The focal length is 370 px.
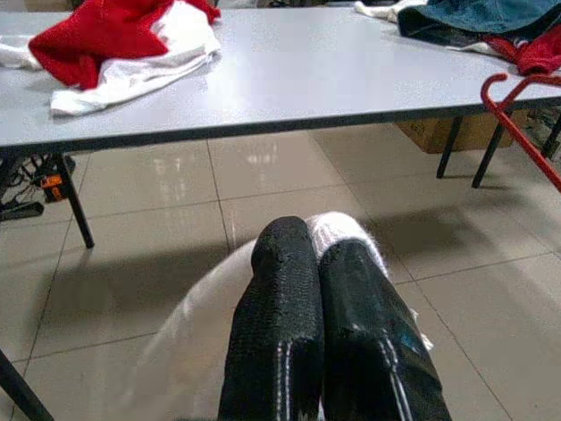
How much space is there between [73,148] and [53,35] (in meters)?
0.166

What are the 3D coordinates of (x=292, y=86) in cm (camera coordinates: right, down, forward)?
(1.7, -18.1, 53.0)

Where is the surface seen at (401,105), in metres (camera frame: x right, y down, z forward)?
(0.157, -0.136, 0.471)

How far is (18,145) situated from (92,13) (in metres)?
0.198

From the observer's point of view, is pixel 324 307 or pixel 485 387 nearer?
pixel 324 307

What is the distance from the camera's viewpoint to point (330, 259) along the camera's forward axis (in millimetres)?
76

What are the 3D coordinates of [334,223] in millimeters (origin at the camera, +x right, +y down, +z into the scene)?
(13, 3, 90)

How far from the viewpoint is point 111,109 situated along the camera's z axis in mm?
472

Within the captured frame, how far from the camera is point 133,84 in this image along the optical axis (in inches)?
19.63

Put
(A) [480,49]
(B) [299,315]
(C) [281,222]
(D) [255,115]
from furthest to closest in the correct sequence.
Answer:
(A) [480,49] → (D) [255,115] → (C) [281,222] → (B) [299,315]

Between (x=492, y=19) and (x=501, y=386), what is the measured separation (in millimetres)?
830

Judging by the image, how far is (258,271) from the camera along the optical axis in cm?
7.3

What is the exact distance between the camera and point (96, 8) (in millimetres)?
469

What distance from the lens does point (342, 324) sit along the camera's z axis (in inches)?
2.38

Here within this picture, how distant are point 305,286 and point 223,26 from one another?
0.872 meters

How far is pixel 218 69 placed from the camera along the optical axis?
0.589 metres

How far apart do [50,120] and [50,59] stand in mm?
93

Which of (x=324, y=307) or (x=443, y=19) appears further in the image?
(x=443, y=19)

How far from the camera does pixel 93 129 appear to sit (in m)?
0.431

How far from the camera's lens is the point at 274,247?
3.01 inches

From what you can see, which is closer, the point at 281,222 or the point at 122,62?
the point at 281,222

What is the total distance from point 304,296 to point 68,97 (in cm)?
50.3

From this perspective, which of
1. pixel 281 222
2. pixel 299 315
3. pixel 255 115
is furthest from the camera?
pixel 255 115
